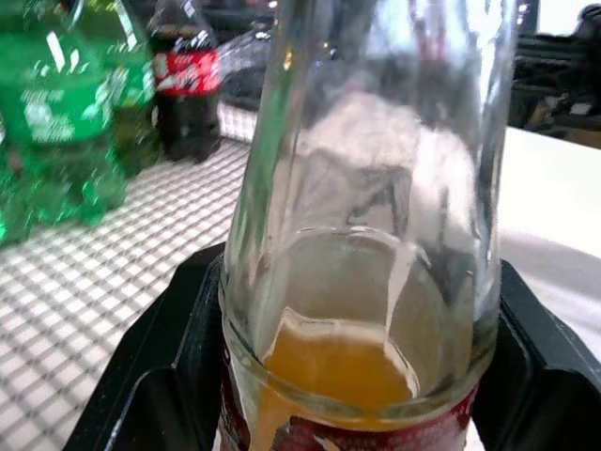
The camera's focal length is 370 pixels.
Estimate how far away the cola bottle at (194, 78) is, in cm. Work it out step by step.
Physical size ≈ 6.0 cm
Opposite edges: (156, 82), (218, 77)
Apparent size = sqrt((218 - 156)^2 + (82 - 77)^2) = 62 px
Distance = focal length * physical size / apparent size = 370 * 6.0 / 62 = 35.8 cm
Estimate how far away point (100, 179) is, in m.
0.284
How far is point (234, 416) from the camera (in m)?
0.065
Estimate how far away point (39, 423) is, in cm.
16.0
